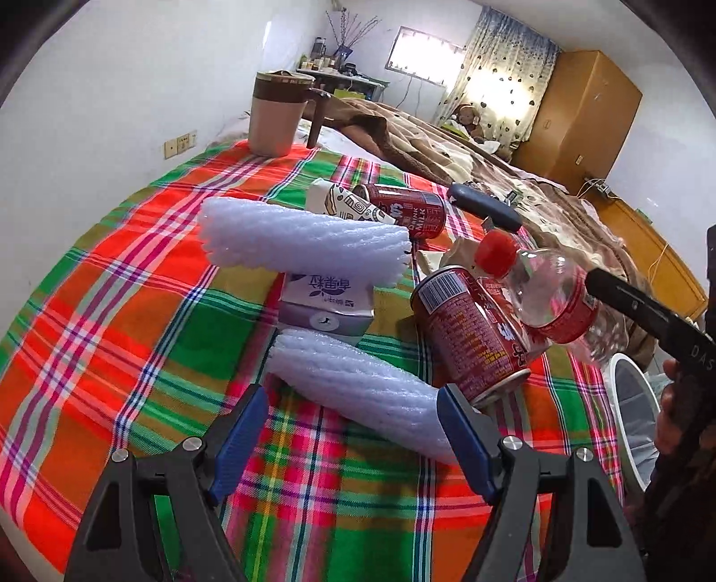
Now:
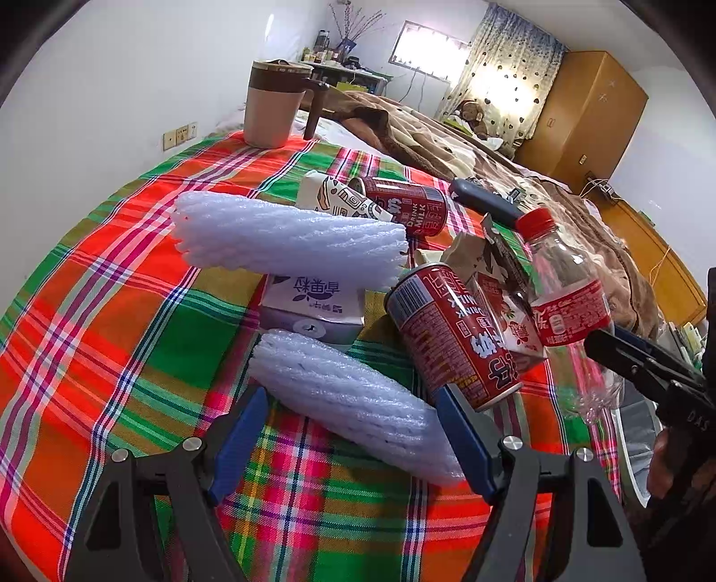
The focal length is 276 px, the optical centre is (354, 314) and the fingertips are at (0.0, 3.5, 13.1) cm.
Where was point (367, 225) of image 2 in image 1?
[374, 228]
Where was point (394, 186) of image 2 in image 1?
[395, 191]
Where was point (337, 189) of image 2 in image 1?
[343, 195]
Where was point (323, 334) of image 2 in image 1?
[336, 326]
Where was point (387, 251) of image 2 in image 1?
[393, 250]
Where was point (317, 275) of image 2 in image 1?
[330, 273]
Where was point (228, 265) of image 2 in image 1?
[248, 264]
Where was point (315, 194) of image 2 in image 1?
[322, 201]
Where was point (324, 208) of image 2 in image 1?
[331, 213]
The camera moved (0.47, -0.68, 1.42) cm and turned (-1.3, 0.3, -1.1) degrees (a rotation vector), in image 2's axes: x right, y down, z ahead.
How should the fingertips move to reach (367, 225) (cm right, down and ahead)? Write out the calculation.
In image 1: (374, 228)
Lens distortion: small
With the camera's turn undone = (374, 228) rotated by (1.3, -0.3, 1.1) degrees = (374, 222)
Parallax in x = 374 − 367 = 7 px, too small to triangulate
Depth ≈ 12.3 cm
Right of the camera = (x − centre x) × depth ÷ focal length = (367 − 354) × 12.3 ÷ 276 = 0.6 cm
Down from the camera = (y − centre y) × depth ÷ focal length = (225 − 314) × 12.3 ÷ 276 = -4.0 cm
From the fingertips = (right, down, depth) − fingertips = (0.6, -4.0, 12.3) − (0.0, 3.5, 13.1) = (0.6, -7.5, -0.8) cm
Is that point where the fingertips would close? no
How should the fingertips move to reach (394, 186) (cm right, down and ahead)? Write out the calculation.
In image 1: (395, 191)
Lens distortion: small
With the camera's turn undone = (395, 191) rotated by (1.3, -0.3, 1.1) degrees = (396, 184)
Parallax in x = 396 − 394 = 2 px, too small to triangulate
Depth ≈ 21.5 cm
Right of the camera ≈ 3.4 cm
Down from the camera ≈ -10.9 cm
From the fingertips = (right, down, depth) − fingertips = (3.4, -10.9, 21.5) − (0.0, 3.5, 13.1) = (3.4, -14.4, 8.4) cm
Is that point where the fingertips would close? no
